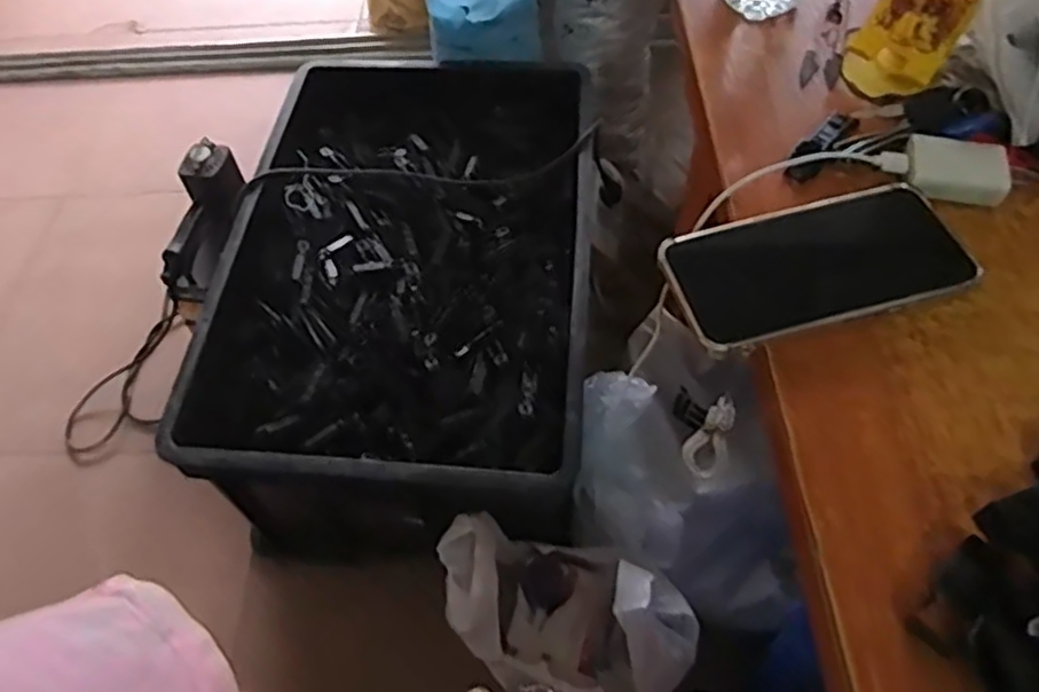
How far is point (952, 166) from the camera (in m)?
0.46
